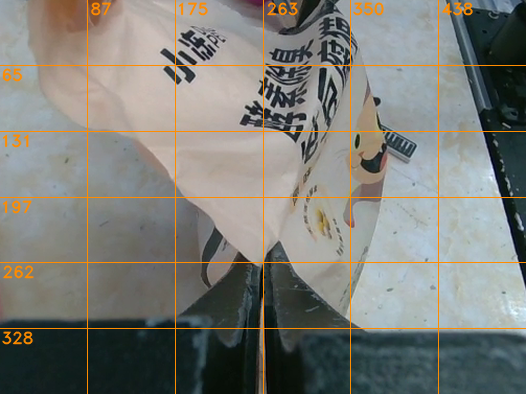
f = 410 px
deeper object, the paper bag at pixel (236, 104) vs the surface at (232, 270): the paper bag at pixel (236, 104)
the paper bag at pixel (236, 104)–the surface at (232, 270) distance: 6 centimeters
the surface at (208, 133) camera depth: 13 centimeters
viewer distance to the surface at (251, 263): 12 centimeters
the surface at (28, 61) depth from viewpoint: 41 centimeters
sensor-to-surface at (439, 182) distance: 40 centimeters
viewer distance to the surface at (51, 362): 3 centimeters
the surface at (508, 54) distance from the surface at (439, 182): 20 centimeters
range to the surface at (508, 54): 46 centimeters
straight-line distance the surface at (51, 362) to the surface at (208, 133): 10 centimeters
